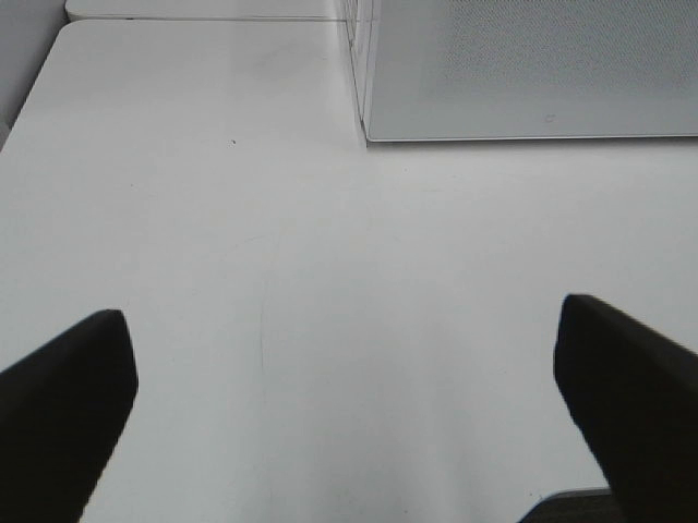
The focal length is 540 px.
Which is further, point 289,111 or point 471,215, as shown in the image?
point 289,111

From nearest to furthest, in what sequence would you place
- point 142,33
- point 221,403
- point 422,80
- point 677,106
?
point 221,403
point 422,80
point 677,106
point 142,33

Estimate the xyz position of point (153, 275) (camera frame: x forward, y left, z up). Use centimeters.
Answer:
(43.6, 15.6, -3.1)

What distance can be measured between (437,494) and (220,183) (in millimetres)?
321

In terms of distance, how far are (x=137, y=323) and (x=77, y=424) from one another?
1.078 ft

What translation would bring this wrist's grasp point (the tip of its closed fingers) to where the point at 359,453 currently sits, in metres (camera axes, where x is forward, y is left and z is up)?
(0.231, -0.008, -0.109)

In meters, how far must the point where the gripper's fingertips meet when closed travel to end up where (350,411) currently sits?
0.264

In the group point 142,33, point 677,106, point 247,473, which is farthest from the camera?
point 142,33

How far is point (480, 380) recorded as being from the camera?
38.8cm

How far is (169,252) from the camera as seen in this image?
1.480 feet

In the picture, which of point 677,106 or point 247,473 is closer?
point 247,473

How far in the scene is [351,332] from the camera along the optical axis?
0.409m

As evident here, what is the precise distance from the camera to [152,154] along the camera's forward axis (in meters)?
0.527

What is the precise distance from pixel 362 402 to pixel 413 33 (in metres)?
0.294

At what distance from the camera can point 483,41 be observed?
0.457 metres

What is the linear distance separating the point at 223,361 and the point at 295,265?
0.099m

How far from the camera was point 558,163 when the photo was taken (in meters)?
0.541

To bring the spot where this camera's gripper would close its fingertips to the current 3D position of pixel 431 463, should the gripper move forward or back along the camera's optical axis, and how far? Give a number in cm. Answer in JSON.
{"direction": "forward", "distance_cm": 22.9}

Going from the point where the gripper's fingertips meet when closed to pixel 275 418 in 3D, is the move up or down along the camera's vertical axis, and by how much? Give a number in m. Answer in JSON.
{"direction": "down", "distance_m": 0.091}

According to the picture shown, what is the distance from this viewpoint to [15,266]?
0.436m

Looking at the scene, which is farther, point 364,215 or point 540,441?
point 364,215

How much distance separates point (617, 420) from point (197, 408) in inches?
12.48

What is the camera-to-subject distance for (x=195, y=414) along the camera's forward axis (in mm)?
364

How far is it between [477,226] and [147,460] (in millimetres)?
319

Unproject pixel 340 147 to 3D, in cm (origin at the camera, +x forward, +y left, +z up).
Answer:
(54.6, 0.6, 9.1)

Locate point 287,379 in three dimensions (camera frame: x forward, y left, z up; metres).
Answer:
(0.383, 0.042, -0.101)

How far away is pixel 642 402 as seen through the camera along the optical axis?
93 mm
